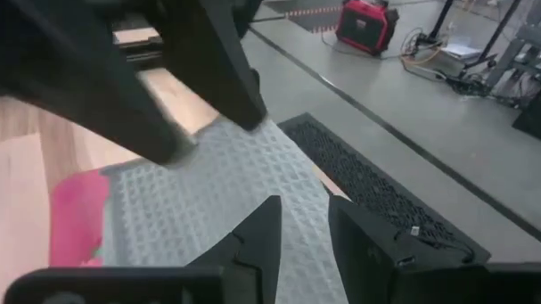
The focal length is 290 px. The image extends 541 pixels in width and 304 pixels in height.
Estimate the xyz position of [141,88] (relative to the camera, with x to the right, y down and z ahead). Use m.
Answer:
(-0.036, -0.018, 0.082)

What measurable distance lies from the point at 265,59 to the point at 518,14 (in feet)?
7.394

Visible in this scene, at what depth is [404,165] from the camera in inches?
66.94

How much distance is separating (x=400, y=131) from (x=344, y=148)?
4.407 feet

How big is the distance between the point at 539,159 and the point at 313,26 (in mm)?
2423

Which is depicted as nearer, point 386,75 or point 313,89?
point 313,89

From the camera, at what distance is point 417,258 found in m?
0.061

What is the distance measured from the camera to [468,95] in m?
2.419

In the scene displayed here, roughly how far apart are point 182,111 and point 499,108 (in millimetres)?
2764

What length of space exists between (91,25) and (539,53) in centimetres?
310.7

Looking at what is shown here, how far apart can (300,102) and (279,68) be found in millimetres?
542

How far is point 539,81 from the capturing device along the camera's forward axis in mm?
2134

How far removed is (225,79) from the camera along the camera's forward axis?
0.375 ft

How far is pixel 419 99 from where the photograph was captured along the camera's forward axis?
2.305 m

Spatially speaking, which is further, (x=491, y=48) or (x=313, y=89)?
(x=491, y=48)

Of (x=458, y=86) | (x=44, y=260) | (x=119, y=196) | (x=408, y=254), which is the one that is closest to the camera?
(x=408, y=254)

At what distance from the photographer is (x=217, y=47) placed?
114mm

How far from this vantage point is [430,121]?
207.3 cm

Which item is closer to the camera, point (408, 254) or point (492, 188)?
point (408, 254)

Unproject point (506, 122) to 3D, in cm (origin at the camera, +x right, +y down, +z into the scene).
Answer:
(179.8, -22.4, 215.3)

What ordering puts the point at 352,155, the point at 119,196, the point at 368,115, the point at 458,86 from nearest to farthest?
the point at 119,196 < the point at 352,155 < the point at 368,115 < the point at 458,86

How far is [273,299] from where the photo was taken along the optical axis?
0.078 metres

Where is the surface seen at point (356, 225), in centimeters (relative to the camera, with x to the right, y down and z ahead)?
(2.3, 2.0, 7.8)
